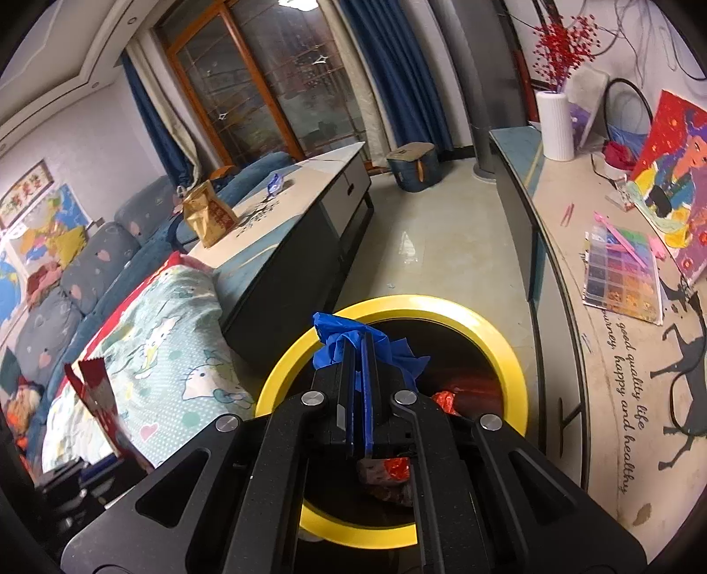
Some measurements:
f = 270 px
From where the picture was taken, the spot at pixel column 331, row 337 is about 14 centimetres away.
From where the picture was taken, the bin at column 512, row 367 is about 20 centimetres away.
From where the picture was taken, the long low counter at column 574, row 265 is about 32 centimetres away.
